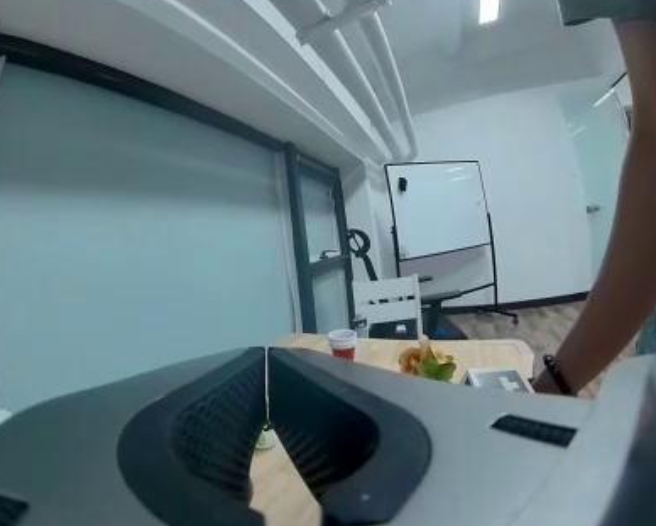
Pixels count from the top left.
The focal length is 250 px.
Please report the distance between the lens and the spot at (296,256). Report lengths in meters. -> 1.65 m or so.
What's the z-distance of the spot at (178,95) from the camera (meters)? -> 0.77 m.
Kindly provide the distance between the spot at (191,413) and the spot at (242,312). Report lengths in meters. -> Around 1.22 m.
Distance to the spot at (477,210) exceeds distance to the spot at (65,246) by how much (meters)? -> By about 2.03 m.
The spot at (178,95) is how far from the spot at (306,281) (meters)? -> approx 1.29 m
Tell me which of the spot at (242,312) and the spot at (191,413) sits nearer to the lens. -> The spot at (191,413), by the look of it.
Between the spot at (296,256) and the spot at (65,246), what's the distance (meters)? -> approx 1.28 m
